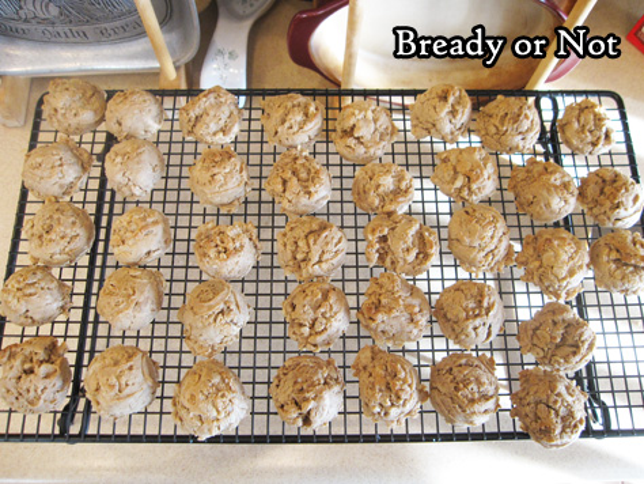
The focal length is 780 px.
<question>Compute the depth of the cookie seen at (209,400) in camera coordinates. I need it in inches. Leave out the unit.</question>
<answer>19.0</answer>
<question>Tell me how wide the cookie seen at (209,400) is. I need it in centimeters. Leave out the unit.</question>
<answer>4.6</answer>
